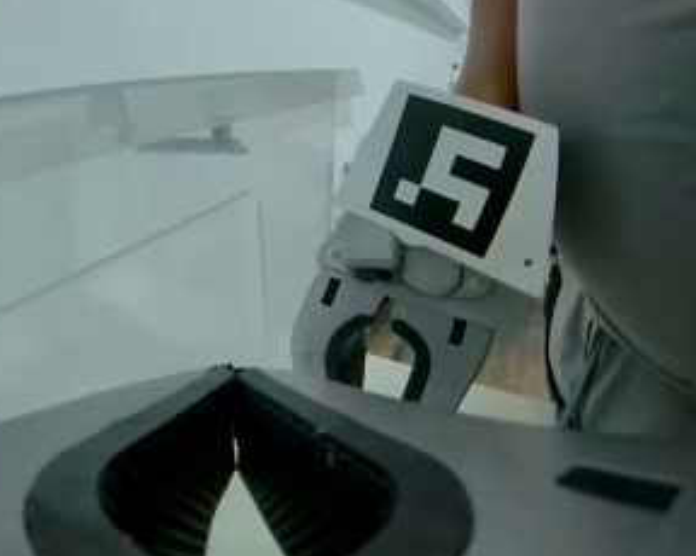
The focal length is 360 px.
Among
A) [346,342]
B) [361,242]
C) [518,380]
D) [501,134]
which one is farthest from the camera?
[518,380]

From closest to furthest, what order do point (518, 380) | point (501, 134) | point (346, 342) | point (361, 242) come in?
point (501, 134), point (361, 242), point (346, 342), point (518, 380)

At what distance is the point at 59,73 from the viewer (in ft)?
1.073

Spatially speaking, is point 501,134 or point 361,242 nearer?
point 501,134

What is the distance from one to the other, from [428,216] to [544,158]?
4.9 centimetres

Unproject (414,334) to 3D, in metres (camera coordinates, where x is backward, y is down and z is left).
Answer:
(-0.190, 0.028, -0.033)

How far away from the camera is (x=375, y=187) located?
0.506 feet

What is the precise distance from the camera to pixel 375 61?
1.315 m

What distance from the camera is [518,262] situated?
14.4 cm

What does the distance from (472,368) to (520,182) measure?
0.092 m

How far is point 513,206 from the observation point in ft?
0.457

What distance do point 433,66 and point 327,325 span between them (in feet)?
8.566

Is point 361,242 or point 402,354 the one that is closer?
point 361,242

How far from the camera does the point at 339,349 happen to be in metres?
0.202

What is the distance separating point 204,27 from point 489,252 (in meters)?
0.662

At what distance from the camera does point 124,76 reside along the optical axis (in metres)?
0.420

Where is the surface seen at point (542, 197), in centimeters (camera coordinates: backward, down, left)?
(-13.4, -2.7, -7.3)

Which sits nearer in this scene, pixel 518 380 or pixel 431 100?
pixel 431 100

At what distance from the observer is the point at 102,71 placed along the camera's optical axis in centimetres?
38.4

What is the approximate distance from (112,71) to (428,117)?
51.1 centimetres

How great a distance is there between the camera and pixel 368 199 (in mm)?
157

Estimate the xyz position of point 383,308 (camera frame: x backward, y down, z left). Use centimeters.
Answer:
(-19.4, 1.5, -1.8)

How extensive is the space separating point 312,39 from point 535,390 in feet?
4.361
